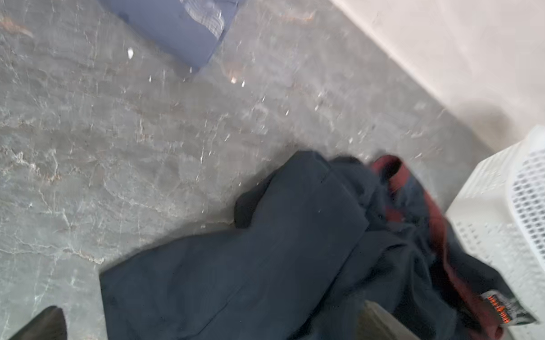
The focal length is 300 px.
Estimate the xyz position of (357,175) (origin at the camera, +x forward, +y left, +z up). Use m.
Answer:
(0.417, -0.102, -0.005)

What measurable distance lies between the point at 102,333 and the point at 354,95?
44.6 cm

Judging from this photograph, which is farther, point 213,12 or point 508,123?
point 508,123

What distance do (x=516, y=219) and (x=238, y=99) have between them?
424mm

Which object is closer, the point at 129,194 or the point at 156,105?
the point at 129,194

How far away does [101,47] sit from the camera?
0.281 meters

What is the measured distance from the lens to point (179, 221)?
29.2cm

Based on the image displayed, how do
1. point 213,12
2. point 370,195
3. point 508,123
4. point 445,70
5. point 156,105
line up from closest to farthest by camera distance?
point 156,105
point 213,12
point 370,195
point 445,70
point 508,123

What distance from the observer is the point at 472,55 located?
2.045 feet

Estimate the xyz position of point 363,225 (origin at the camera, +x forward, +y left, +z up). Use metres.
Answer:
(0.361, -0.094, -0.056)

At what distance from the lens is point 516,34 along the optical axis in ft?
1.906

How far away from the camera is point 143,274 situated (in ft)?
0.844

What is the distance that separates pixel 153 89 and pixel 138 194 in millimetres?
108

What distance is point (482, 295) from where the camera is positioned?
47.4cm

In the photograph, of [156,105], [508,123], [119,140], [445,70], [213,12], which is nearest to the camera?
[119,140]

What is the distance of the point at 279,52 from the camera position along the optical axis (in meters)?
0.431

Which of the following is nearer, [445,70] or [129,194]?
[129,194]

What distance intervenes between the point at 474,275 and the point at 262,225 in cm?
32.5

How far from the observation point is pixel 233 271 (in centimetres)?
28.9

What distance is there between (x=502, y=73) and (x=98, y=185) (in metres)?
0.709

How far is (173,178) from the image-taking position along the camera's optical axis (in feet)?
0.977

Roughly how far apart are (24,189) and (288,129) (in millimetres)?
298

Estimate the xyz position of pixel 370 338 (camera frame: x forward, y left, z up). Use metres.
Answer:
(0.097, -0.027, -0.045)
